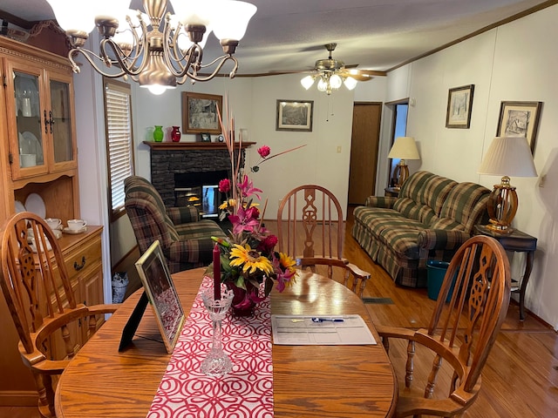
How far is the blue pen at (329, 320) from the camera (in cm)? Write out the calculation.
Edge pixels: (311, 320), (344, 320)
Physical span across the line of sight ≈ 12.7 cm
Apparent span = 344 − 311 = 33 px
Focal length ≈ 420 px
Distance from the camera = focal length × physical span ÷ apparent span = 420 × 12.7 ÷ 33 = 161.6 cm
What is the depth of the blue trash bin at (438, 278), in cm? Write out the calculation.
Edge pixels: (446, 261), (446, 302)
Physical span across the line of sight ≈ 35.7 cm
Apparent span = 302 − 261 = 41 px
Distance from the camera = focal length × physical span ÷ apparent span = 420 × 35.7 ÷ 41 = 365.7 cm
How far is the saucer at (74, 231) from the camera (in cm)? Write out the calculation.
Edge pixels: (62, 231), (86, 229)
Physical span across the line of sight ≈ 14.7 cm
Apparent span = √((86 − 62)² + (231 − 229)²) = 24 px
Distance from the camera = focal length × physical span ÷ apparent span = 420 × 14.7 ÷ 24 = 257.2 cm
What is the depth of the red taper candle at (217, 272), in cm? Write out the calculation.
Edge pixels: (216, 244), (217, 300)
Physical span across the line of sight ≈ 17.8 cm
Apparent span = √((217 − 216)² + (300 − 244)²) = 56 px
Distance from the camera = focal length × physical span ÷ apparent span = 420 × 17.8 ÷ 56 = 133.5 cm
